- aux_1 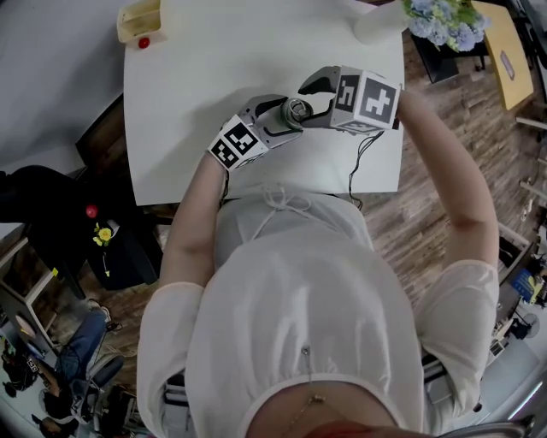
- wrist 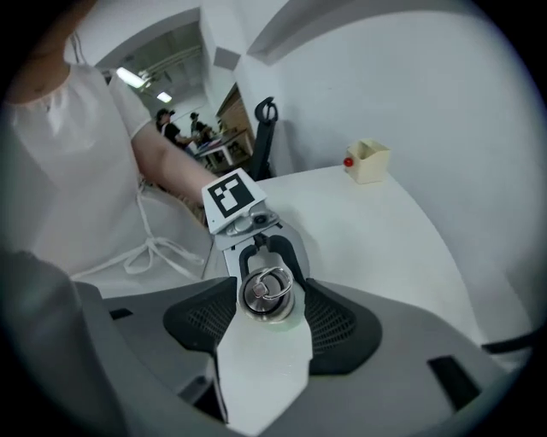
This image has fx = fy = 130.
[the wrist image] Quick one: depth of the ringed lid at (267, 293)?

approximately 113 mm

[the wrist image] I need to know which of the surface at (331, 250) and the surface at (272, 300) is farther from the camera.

the surface at (331, 250)

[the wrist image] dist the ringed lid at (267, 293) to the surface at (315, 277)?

approximately 161 mm

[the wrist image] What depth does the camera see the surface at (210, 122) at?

approximately 3384 mm

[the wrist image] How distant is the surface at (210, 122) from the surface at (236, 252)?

approximately 4876 mm

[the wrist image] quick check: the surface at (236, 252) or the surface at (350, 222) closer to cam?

the surface at (236, 252)

